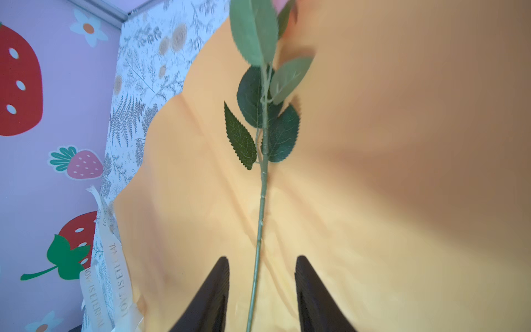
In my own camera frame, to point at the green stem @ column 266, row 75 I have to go up.
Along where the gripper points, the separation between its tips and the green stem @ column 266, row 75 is 9 cm.
